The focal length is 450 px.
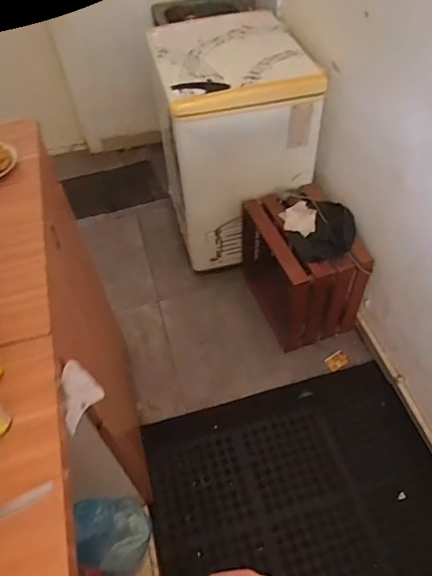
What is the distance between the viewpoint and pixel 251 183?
1.76m

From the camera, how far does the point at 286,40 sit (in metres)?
1.62

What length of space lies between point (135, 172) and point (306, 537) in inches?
81.52

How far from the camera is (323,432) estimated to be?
152.6 cm

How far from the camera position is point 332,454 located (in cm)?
148.3

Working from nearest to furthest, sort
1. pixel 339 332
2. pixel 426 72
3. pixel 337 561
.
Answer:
1. pixel 426 72
2. pixel 337 561
3. pixel 339 332

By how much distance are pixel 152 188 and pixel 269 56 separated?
125.5 cm

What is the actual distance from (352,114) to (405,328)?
71.6cm

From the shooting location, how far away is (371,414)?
155.2cm

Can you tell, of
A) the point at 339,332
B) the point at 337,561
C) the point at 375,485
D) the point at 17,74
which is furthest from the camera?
the point at 17,74

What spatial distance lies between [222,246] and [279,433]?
802 mm

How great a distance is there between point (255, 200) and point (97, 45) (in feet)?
4.22

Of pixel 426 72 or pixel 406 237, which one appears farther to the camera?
pixel 406 237

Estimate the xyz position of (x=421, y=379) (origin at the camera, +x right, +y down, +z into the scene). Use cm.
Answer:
(65.6, 29.4, 140.4)

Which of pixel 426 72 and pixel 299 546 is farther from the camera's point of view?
pixel 299 546

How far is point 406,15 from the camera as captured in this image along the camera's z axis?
3.717 feet

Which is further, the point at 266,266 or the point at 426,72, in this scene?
the point at 266,266

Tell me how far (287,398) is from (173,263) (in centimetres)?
85.8

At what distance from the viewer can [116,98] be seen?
2428mm

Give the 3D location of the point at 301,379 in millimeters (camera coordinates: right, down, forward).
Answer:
(327, 346, 1680)

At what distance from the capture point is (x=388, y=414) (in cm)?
153.8

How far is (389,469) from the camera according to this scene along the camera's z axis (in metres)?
1.45

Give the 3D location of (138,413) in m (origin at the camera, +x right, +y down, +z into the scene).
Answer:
(-0.270, 0.439, 1.555)
